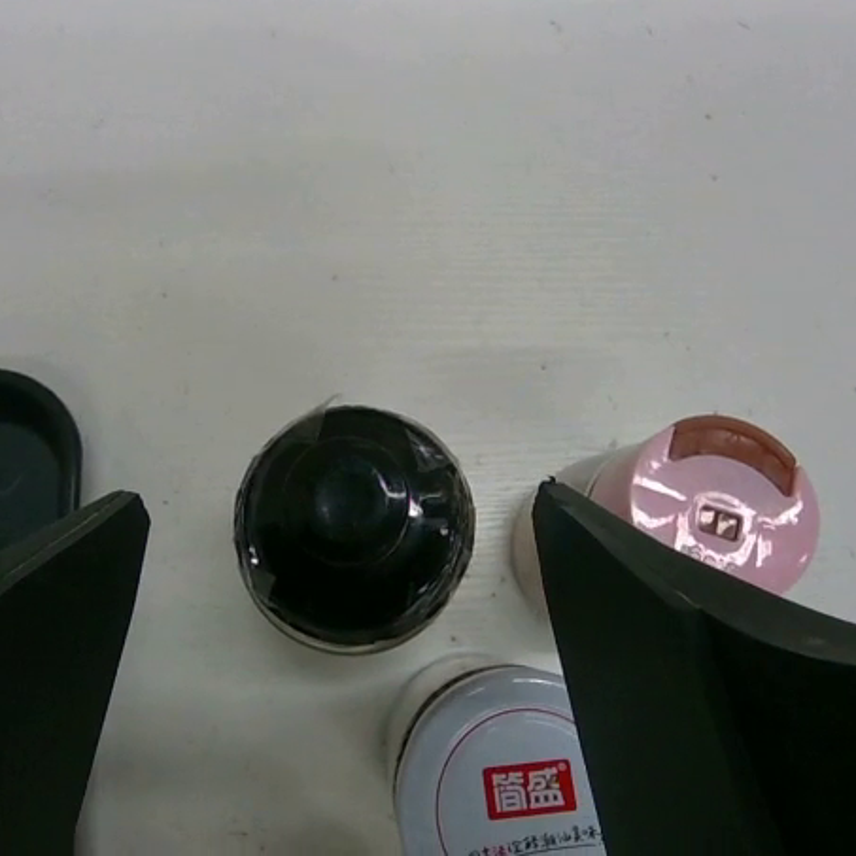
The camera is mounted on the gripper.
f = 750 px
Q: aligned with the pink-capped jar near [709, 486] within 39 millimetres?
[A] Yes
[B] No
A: [B] No
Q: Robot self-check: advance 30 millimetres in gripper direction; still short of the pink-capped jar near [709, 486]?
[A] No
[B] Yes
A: [A] No
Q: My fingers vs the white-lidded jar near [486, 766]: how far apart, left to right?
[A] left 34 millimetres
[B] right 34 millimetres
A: [B] right 34 millimetres
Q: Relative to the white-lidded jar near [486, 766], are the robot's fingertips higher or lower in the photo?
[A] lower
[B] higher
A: [B] higher
